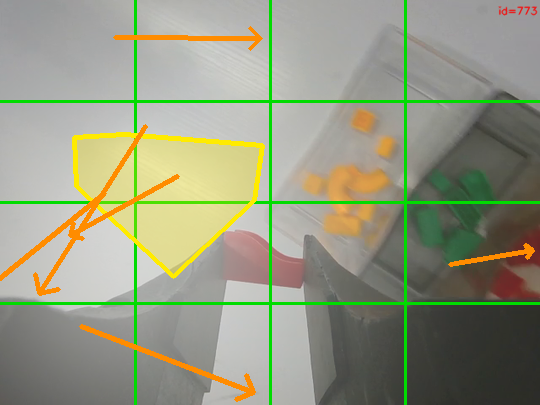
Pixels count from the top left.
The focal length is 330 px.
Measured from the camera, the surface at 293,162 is 30.3 cm away.
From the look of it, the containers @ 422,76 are 27.2 cm from the camera.
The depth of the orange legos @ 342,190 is 28.7 cm.
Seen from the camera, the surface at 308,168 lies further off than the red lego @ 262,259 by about 16.3 cm.
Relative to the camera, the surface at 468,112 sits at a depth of 26.9 cm.
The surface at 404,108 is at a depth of 27.8 cm.
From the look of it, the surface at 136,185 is 33.7 cm from the camera.
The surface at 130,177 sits 33.6 cm from the camera.
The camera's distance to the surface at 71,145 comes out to 34.4 cm.
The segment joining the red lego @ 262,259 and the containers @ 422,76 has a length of 22.4 cm.
